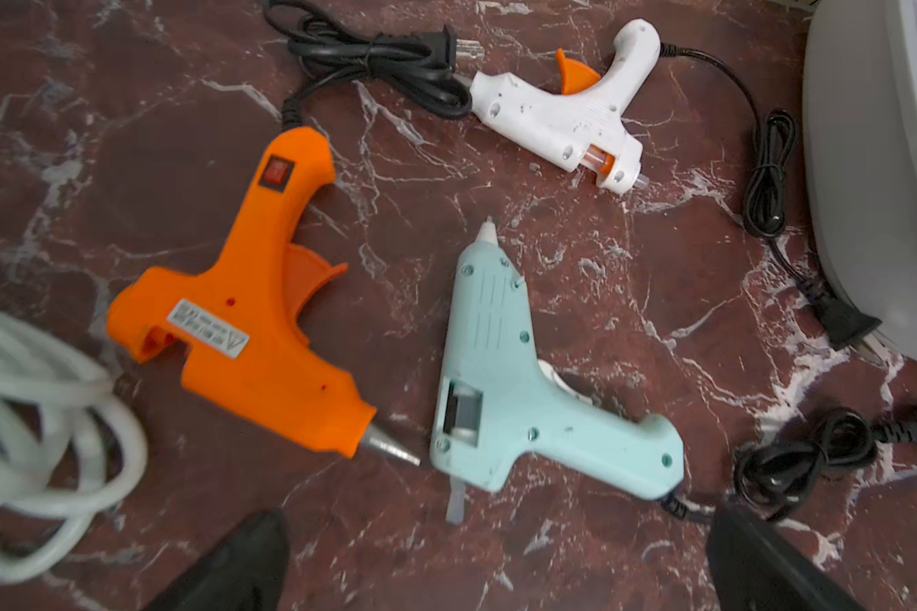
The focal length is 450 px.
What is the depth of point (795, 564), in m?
0.07
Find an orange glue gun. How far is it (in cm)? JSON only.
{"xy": [226, 310], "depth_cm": 17.5}
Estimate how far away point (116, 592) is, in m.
0.16
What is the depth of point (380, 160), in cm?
23.5
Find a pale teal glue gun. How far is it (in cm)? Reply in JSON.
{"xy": [510, 411], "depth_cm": 19.2}
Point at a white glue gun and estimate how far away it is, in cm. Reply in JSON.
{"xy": [568, 127], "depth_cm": 24.7}
